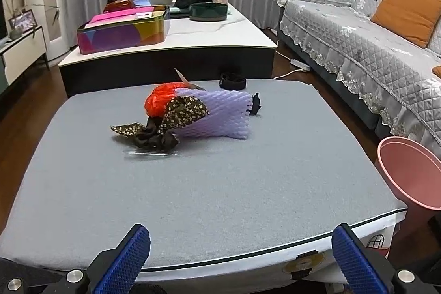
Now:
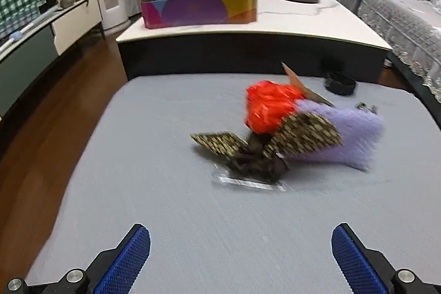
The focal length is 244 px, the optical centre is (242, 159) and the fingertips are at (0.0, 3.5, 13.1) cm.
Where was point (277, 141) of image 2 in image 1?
[164, 120]
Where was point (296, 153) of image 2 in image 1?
[178, 126]
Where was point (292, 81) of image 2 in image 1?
[181, 80]
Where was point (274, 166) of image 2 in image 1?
[165, 138]
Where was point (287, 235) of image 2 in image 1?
[176, 185]
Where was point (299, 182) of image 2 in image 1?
[187, 150]
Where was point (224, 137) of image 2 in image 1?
[134, 126]
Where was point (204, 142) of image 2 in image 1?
[119, 131]
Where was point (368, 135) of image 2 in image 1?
[238, 109]
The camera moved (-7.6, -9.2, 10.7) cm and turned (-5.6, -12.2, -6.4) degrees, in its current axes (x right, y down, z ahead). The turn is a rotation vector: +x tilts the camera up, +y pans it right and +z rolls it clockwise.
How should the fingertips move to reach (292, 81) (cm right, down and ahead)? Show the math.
Same point in image 1: (181, 80)
Lens distortion: too large to triangulate
Depth ≈ 33.3 cm
Right of the camera ≈ 7.2 cm
Down from the camera ≈ -11.3 cm
Offset = (right, down, depth) - fingertips = (7.2, -11.3, 33.3) - (0.0, 3.5, 13.1) = (7.2, -14.8, 20.2) cm
Is that point where the fingertips would close? no
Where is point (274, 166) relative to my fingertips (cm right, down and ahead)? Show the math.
Same point in image 1: (165, 138)
Lens distortion: small
Corrected for the turn = (165, 138) rotated by (5.6, 12.2, 6.4) degrees = (223, 110)
Shift in y = 110 - 166 = -56 px
Pixels from centre = 110 - 159 = -49 px
Depth = (focal length * move down - pixels from centre * move ahead) / shift = (244 * (-9.2) - (-49) * 10.7) / (-56) = (-2244.8 - (-524.3)) / (-56) = -1720.5 / (-56) = 30.7 cm
Right of the camera = (x - centre x) * depth / focal length = (274 - 242) * 30.7 / 244 = 4.0 cm
Down from the camera = (y - centre y) * depth / focal length = (166 - 159) * 30.7 / 244 = 0.9 cm
Offset = (right, down, depth) - fingertips = (4.0, 0.9, 30.7) - (0.0, 3.5, 13.1) = (4.0, -2.6, 17.6) cm
Is that point where the fingertips would close? no
